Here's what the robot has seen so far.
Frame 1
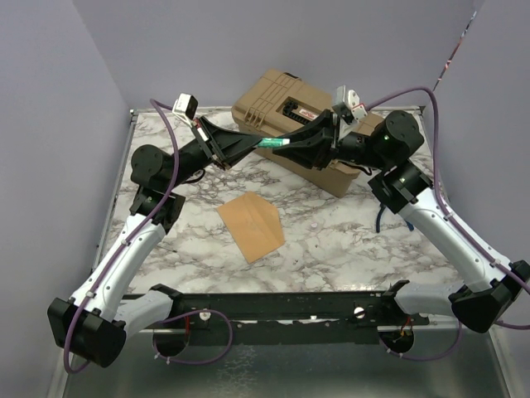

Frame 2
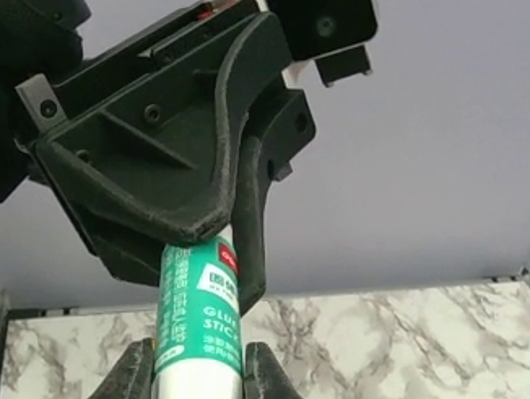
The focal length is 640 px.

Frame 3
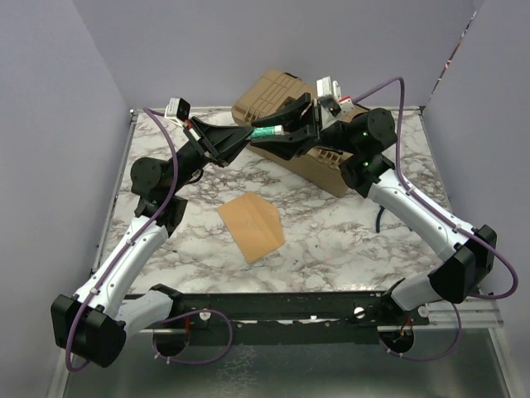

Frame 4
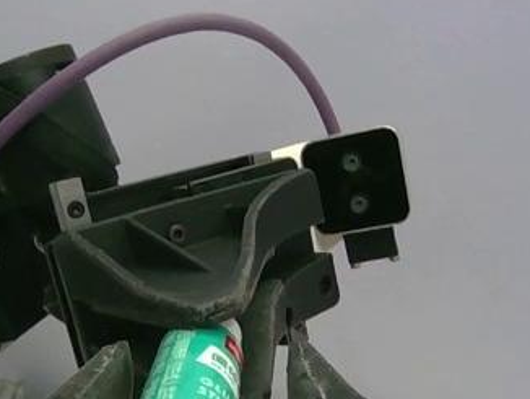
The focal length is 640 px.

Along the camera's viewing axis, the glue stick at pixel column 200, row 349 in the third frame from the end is 4.9 in out.
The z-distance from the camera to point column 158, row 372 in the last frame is 4.8 in.
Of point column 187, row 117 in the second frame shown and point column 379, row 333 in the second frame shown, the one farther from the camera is point column 379, row 333 in the second frame shown.
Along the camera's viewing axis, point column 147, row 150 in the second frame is 7.9 in out.
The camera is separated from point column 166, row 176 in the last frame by 9.6 in.
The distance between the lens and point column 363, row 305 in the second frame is 33.3 in.
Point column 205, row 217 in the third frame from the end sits 6.3 in from the camera.
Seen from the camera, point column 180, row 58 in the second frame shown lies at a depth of 9.0 in.
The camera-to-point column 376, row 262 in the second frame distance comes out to 35.9 in.
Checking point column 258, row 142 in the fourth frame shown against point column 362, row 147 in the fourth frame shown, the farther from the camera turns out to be point column 258, row 142 in the fourth frame shown.
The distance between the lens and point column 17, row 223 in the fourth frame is 11.8 in.
